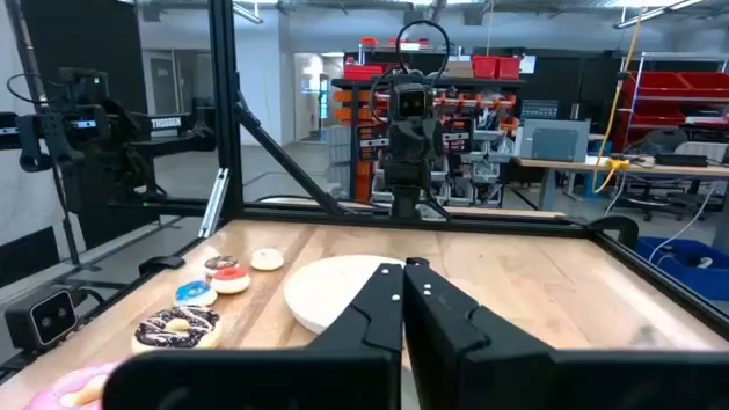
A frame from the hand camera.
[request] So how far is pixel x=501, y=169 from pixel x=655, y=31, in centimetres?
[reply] 341.8 centimetres
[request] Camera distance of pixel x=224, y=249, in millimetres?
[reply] 634 millimetres
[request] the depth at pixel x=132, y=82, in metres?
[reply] 2.753 metres
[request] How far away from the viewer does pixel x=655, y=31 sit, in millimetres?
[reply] 4067 millimetres
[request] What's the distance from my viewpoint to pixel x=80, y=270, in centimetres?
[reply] 239.5 centimetres
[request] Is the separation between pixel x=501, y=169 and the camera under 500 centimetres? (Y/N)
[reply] Y
